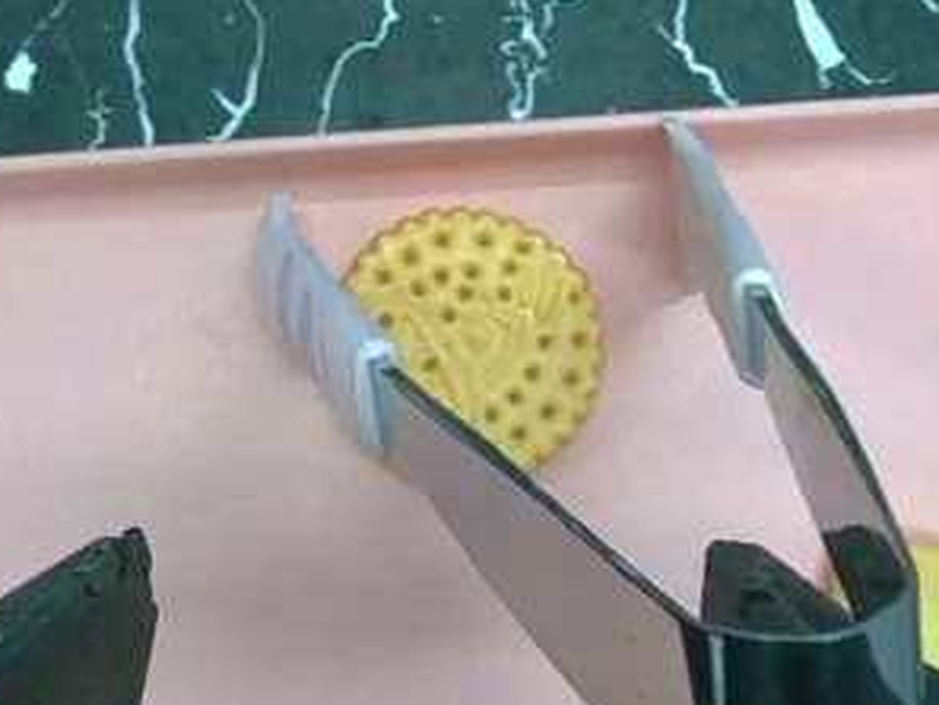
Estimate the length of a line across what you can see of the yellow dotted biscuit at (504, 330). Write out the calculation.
Physical size ≈ 4.6 cm
Edge pixels: (397, 223), (588, 414)
Size in pixels = √((588 - 397)² + (414 - 223)²) = 270 px
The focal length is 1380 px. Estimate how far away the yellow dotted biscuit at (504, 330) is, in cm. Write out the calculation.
Distance = focal length · physical size / size in pixels = 1380 · 4.6 / 270 = 23.5 cm
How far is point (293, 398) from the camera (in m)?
0.243
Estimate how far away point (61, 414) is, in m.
0.240
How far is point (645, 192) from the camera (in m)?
0.249
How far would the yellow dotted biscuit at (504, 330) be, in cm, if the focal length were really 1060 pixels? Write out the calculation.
Distance = focal length · physical size / size in pixels = 1060 · 4.6 / 270 = 18.1 cm
